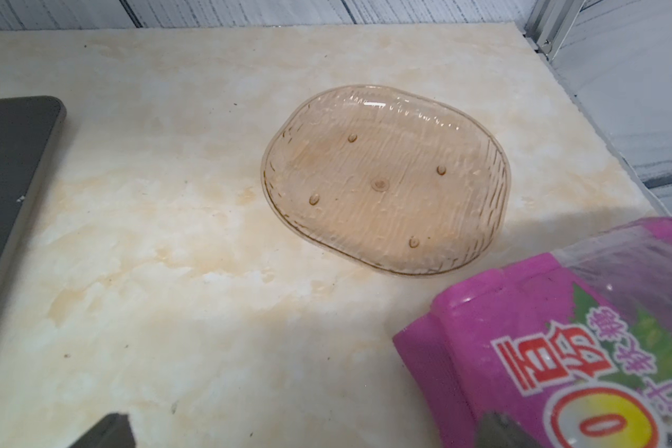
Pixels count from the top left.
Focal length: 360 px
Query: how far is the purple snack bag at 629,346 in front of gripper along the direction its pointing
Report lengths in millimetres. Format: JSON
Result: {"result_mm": 25}
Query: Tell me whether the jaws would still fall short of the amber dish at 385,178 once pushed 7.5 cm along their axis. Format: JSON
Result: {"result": true}
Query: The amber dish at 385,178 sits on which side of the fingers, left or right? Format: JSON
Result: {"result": "right"}
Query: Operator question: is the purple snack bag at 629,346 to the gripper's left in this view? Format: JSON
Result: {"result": false}
